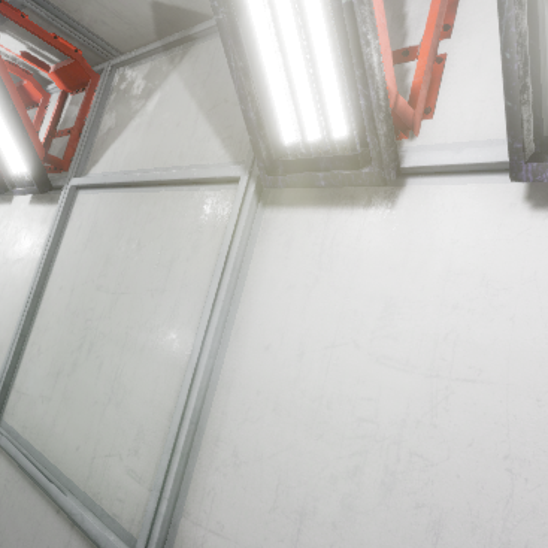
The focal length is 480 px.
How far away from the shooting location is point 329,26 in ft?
5.28

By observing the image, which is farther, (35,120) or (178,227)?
(35,120)

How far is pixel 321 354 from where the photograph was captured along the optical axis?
1.84 metres

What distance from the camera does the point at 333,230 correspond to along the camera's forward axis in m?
1.97

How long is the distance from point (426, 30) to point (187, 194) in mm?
1452

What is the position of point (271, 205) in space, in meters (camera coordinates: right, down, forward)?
(-0.02, -0.33, 2.23)

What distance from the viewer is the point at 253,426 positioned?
1959 mm

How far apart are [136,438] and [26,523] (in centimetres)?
109

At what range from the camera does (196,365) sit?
7.19 feet

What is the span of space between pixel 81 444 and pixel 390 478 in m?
1.85

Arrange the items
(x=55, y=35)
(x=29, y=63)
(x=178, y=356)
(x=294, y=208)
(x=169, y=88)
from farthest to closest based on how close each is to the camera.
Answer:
1. (x=29, y=63)
2. (x=55, y=35)
3. (x=169, y=88)
4. (x=178, y=356)
5. (x=294, y=208)

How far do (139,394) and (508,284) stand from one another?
1816 millimetres

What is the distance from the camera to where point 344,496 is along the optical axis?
164cm

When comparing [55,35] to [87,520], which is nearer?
[87,520]

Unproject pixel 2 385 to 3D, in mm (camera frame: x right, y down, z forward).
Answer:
(-1960, 800, 3391)

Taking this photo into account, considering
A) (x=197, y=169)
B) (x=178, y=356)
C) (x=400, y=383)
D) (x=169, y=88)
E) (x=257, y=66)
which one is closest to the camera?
(x=400, y=383)

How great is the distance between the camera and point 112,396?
261 cm

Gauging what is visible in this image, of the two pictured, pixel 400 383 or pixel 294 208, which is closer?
pixel 400 383

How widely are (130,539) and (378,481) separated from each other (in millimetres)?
1311

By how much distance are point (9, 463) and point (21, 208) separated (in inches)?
88.1

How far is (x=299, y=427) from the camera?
1.82 metres

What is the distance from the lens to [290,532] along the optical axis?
1.73 metres

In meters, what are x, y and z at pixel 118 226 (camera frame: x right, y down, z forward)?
(-1.02, -0.32, 3.07)
